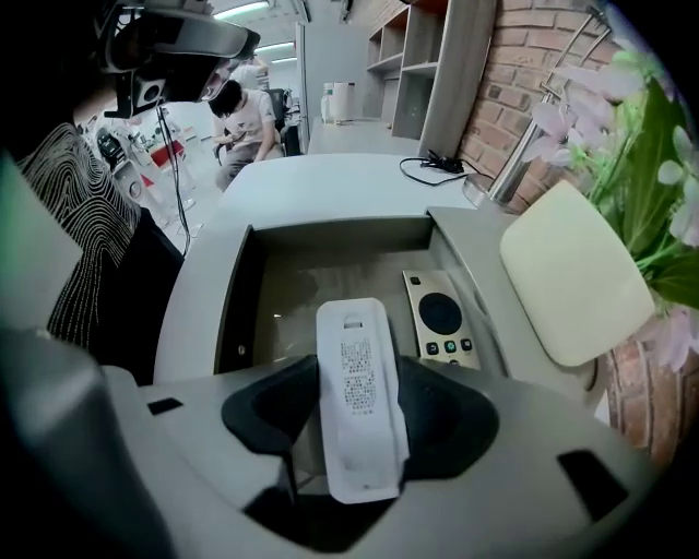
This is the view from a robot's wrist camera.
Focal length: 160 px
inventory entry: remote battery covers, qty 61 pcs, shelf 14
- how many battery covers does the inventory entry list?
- the entry lists 61 pcs of remote battery covers.
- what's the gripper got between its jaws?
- a slim white object with printed text
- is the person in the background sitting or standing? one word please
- sitting
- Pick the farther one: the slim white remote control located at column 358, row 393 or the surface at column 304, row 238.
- The surface at column 304, row 238
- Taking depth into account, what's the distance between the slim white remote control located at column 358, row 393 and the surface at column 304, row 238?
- 13.0 cm
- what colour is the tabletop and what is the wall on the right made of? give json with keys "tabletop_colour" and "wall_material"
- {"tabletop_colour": "white", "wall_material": "brick"}
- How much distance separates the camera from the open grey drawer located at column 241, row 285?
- 11.1 cm
